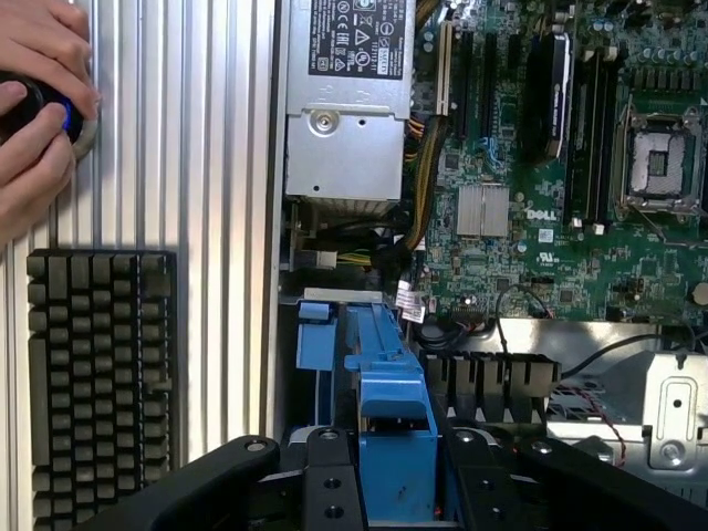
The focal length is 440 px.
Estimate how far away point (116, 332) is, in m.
0.373
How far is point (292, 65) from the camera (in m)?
0.231
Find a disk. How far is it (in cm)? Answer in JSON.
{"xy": [389, 399], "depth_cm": 12.1}
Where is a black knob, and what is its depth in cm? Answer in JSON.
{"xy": [30, 114], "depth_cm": 34.8}
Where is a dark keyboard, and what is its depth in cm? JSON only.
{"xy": [99, 375], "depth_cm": 37.8}
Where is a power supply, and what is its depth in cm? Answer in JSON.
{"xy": [343, 122], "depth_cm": 23.4}
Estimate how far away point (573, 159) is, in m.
0.375
